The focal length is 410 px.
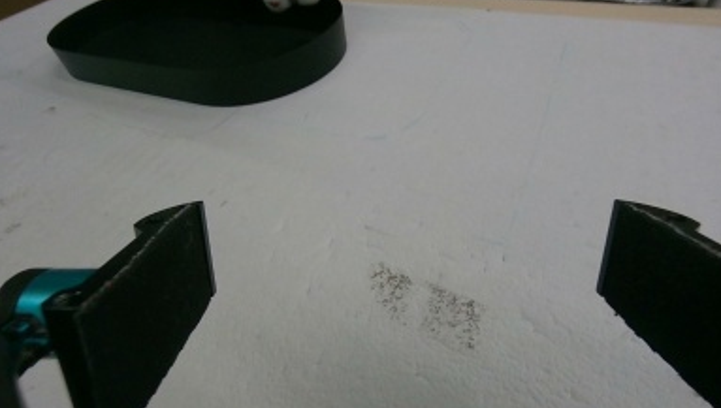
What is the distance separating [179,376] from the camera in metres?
0.161

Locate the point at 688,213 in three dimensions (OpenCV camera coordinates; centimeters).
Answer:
(14.9, 0.4, 18.4)

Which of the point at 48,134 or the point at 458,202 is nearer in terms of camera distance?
the point at 458,202

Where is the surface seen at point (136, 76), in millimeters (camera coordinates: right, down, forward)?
(-176, -101, 319)

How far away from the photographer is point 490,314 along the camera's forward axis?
163 mm

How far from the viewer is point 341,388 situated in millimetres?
151

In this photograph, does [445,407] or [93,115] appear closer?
[445,407]

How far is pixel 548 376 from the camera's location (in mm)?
144

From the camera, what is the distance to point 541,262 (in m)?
0.177

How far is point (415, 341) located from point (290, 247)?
0.076 m

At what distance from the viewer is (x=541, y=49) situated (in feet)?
0.985

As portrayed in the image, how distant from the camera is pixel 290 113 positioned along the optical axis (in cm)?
28.3

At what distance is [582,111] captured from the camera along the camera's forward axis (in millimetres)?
245

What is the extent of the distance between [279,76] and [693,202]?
25.2cm

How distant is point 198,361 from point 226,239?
6.4 cm

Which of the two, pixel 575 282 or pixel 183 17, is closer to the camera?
pixel 575 282

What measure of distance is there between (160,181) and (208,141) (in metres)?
0.041

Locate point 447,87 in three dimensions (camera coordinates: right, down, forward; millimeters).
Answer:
(60, -81, 282)

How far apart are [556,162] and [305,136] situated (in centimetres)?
14.8

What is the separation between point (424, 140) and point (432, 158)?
0.018 metres

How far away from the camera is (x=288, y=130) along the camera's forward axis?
269 millimetres

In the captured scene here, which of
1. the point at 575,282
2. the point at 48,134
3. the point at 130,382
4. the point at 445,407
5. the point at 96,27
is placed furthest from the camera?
the point at 96,27

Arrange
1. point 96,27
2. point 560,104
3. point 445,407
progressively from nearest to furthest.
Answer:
point 445,407, point 560,104, point 96,27
